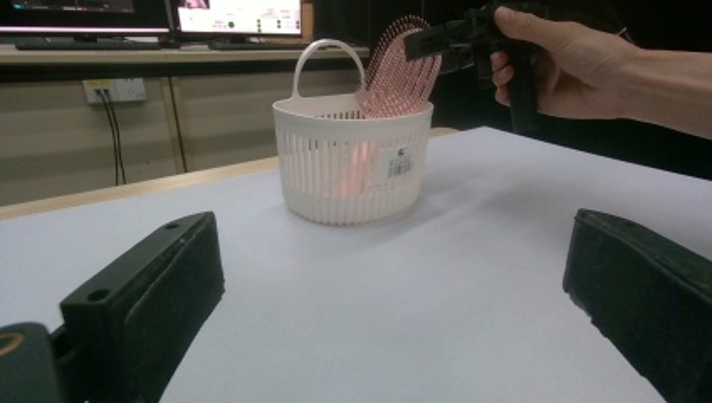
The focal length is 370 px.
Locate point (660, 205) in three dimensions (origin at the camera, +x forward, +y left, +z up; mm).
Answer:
(402, -338, -4)

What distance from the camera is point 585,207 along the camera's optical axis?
1.291 feet

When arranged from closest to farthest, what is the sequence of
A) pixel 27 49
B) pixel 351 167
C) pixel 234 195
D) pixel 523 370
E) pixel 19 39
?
pixel 523 370, pixel 351 167, pixel 234 195, pixel 27 49, pixel 19 39

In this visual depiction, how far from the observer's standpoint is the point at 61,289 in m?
0.247

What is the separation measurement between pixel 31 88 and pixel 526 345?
4.752 feet

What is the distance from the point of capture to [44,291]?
24.5 centimetres

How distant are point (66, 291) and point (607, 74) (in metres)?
0.431

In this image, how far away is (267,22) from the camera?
173.8 cm

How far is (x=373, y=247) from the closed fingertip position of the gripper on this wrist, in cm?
19.8

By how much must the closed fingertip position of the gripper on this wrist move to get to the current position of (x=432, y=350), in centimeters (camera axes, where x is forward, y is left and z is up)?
(9.8, -3.4, -7.9)

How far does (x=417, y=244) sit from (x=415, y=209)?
69 millimetres

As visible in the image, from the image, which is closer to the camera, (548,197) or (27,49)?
(548,197)

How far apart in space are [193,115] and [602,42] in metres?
1.424

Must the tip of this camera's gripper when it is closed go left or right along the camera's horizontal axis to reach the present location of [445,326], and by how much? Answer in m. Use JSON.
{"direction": "right", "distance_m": 0.046}

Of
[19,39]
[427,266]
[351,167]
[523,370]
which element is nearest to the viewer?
[523,370]

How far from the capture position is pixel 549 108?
0.341m

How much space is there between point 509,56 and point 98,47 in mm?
1486

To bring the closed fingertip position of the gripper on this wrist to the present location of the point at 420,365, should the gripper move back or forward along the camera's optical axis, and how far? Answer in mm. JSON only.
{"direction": "forward", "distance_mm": 88}

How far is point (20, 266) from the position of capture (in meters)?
0.269

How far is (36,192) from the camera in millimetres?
1180

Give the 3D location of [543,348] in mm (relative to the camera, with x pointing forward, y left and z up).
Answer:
(215, -111, -87)

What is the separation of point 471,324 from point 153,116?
1416 mm

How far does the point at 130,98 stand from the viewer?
123.7cm

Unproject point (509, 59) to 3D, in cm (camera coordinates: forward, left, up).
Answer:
(34.2, -14.4, 13.4)

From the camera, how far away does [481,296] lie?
10.06 inches

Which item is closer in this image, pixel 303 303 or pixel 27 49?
pixel 303 303

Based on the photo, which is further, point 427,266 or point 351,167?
point 351,167
